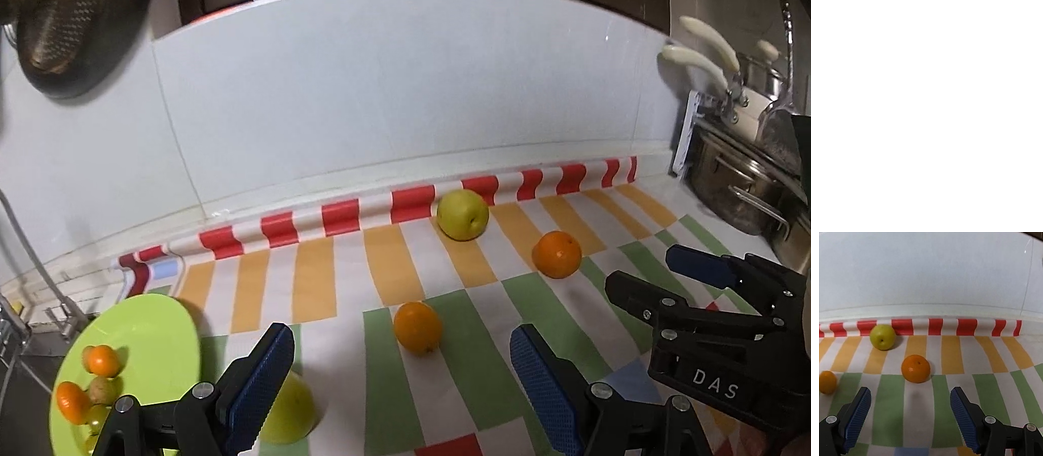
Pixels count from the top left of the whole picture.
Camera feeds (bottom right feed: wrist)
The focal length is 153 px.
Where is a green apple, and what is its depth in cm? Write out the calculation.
Position in the image: (883, 337)
Edge pixels: (869, 338), (896, 337)
Span in pixels = √((896 - 869)² + (338 - 337)²) = 27 px
Actual span ≈ 5.0 cm
Depth = focal length × actual span / span in pixels = 153 × 5.0 / 27 = 28.3 cm
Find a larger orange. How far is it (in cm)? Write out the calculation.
Position in the image: (916, 369)
Edge pixels: (900, 368), (930, 368)
Span in pixels = 930 - 900 = 30 px
Actual span ≈ 4.3 cm
Depth = focal length × actual span / span in pixels = 153 × 4.3 / 30 = 21.9 cm
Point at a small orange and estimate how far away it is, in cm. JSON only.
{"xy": [827, 382], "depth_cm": 19.9}
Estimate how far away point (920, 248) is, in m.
0.236
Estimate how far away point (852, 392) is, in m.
0.214
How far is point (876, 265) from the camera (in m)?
0.258
